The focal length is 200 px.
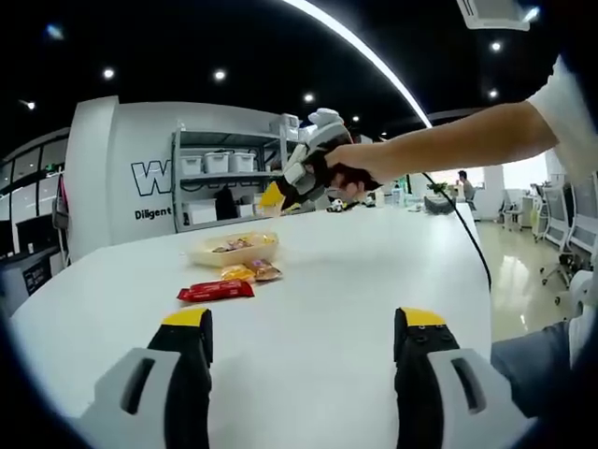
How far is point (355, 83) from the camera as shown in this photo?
2.835 m

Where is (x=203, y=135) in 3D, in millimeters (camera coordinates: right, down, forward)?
(-1229, -1095, 2023)

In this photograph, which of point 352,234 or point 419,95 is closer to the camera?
point 352,234

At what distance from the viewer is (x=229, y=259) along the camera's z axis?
313 mm

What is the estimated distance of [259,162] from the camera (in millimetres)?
2925

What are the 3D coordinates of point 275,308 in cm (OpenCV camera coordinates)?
(-3.0, 9.0, 19.8)

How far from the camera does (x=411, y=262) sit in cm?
28.5

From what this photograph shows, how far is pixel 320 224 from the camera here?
808mm

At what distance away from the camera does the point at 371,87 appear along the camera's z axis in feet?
9.588

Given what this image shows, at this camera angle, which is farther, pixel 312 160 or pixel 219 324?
pixel 312 160

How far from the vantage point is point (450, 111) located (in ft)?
10.636

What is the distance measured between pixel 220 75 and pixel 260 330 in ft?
10.426

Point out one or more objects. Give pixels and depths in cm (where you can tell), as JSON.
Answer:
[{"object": "red packet", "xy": [216, 291], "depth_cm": 21.5}, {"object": "white table", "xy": [374, 281], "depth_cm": 24.1}, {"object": "container", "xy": [232, 249]}]

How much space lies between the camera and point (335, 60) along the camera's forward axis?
218.8 cm

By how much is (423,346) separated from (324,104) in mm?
4287

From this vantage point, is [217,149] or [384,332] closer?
[384,332]

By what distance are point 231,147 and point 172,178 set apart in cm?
97.5

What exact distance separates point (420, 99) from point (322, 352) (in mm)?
4765
